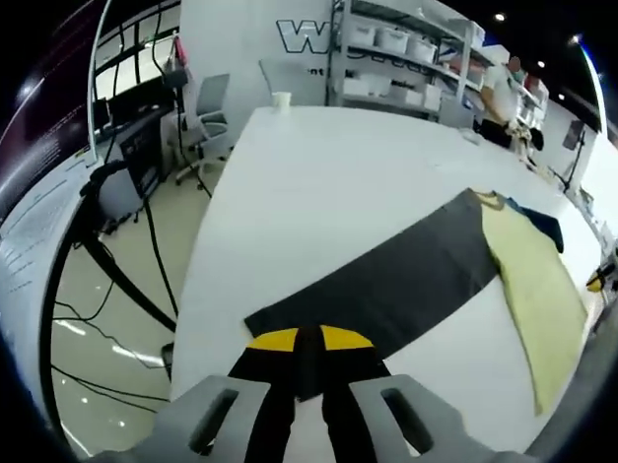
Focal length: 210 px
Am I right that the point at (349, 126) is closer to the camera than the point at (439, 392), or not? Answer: no
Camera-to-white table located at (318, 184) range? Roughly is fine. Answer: about 13 inches
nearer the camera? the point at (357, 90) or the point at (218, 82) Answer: the point at (218, 82)
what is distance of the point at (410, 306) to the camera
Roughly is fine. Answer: about 7 inches
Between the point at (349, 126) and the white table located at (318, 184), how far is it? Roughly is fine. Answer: about 15 inches
